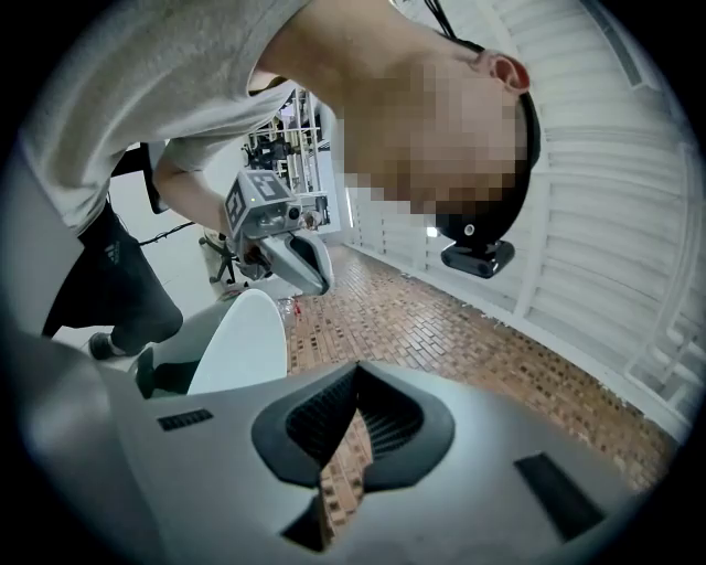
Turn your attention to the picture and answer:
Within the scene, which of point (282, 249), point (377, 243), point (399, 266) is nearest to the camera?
point (282, 249)

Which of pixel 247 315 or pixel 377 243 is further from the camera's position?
pixel 377 243

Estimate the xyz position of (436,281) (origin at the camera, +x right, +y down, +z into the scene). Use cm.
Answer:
(111.3, 3.7, 210.2)

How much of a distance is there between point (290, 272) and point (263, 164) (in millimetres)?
4292

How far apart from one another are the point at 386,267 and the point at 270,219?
2.796 metres

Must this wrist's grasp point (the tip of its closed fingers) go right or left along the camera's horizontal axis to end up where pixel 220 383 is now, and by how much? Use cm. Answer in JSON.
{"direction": "left", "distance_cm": 45.6}

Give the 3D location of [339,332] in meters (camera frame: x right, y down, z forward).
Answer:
(-0.131, 0.476, 1.427)

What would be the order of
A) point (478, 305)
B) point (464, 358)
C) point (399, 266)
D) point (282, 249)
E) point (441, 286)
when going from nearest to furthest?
point (282, 249), point (464, 358), point (478, 305), point (441, 286), point (399, 266)

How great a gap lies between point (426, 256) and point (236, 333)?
279.0 centimetres

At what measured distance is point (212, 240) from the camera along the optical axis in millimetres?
1292

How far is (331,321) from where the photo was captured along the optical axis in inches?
63.06

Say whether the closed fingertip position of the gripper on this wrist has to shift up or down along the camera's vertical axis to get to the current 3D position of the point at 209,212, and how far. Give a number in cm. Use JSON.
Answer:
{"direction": "up", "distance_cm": 17.5}

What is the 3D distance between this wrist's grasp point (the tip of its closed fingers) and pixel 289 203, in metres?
0.209

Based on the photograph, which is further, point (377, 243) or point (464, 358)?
point (377, 243)

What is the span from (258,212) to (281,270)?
0.262ft

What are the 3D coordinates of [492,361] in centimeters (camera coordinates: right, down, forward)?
(94.2, 55.9, 86.1)

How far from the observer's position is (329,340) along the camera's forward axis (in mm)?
1348

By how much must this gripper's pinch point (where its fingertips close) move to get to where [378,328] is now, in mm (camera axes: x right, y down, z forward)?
(228, 382, 1314)

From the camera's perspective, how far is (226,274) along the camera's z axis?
1.567 metres

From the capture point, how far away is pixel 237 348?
0.594 metres

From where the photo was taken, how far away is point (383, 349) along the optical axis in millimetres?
1177

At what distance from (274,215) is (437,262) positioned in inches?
105.79

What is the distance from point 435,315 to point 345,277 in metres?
1.570

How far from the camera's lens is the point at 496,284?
5.112 ft

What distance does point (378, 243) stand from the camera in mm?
4011

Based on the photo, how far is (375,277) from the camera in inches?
99.87

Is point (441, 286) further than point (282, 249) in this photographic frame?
Yes
